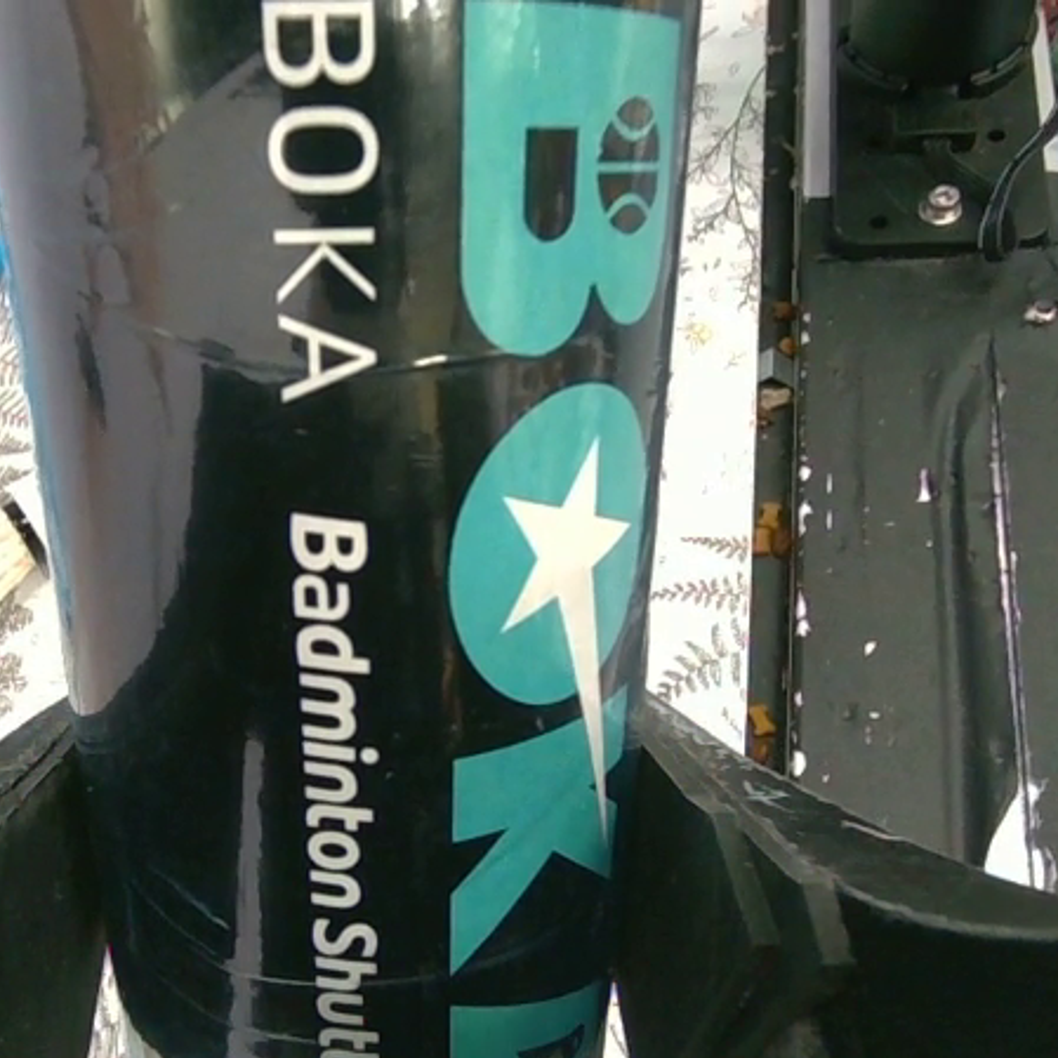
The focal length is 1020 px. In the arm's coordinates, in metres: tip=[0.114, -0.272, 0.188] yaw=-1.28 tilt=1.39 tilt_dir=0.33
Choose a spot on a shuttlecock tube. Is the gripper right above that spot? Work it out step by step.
Shuttlecock tube: at (331, 592)
Going straight down, the gripper lands at: (376, 703)
Error right in the picture: about 0.015 m (measured in the arm's xy plane; from this camera angle, the point appears left of the landing spot)
Error up in the picture: about -0.020 m (measured in the arm's xy plane; from this camera angle, the point appears above the landing spot)
Picture right, in the arm's axes = (cos(yaw), sin(yaw)) = (cos(-1.28), sin(-1.28)) = (0.287, -0.958)
Picture up, in the arm's axes = (-sin(yaw), cos(yaw)) = (0.958, 0.287)
Move = error right * picture right + error up * picture up = 0.015 * (0.287, -0.958) + (-0.020) * (0.958, 0.287) = (-0.015, -0.020) m
New position = tip + move = (0.114, -0.272) + (-0.015, -0.020) = (0.099, -0.292) m
Distance to move = sqrt((-0.015)^2 + (-0.020)^2) = 0.025 m
Lined up (within 0.02 m)? 0.025 >= 0.02, so no
